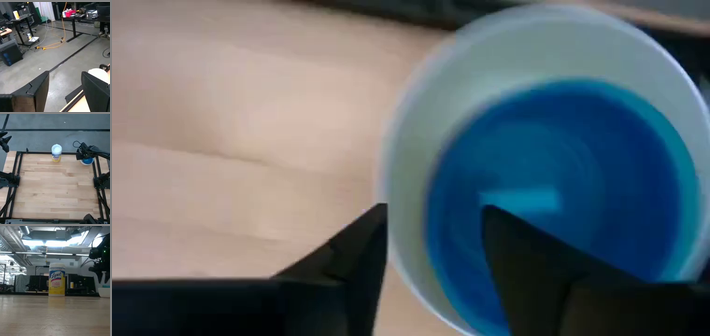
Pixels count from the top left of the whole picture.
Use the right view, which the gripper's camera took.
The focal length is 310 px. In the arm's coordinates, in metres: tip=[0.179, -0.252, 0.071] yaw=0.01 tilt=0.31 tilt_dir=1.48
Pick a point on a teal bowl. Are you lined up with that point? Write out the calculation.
Teal bowl: at (560, 197)
Where the gripper would land: (429, 202)
Gap right in the picture ≈ 0.073 m
Gap up in the picture ≈ -0.001 m
Picture right, in the arm's axes = (cos(yaw), sin(yaw)) = (cos(0.01), sin(0.01)) = (1.000, 0.010)
Picture up, in the arm's axes = (-sin(yaw), cos(yaw)) = (-0.010, 1.000)
Move = gap right × picture right + gap up × picture up = 0.073 × (1.000, 0.010) + (-0.001) × (-0.010, 1.000) = (0.073, 0.000) m
New position = tip + move = (0.179, -0.252) + (0.073, 0.000) = (0.252, -0.252) m
Length of the move = √(0.073² + 0.000²) = 0.073 m
Lined up (within 0.02 m)? 0.073 ≥ 0.02, so no
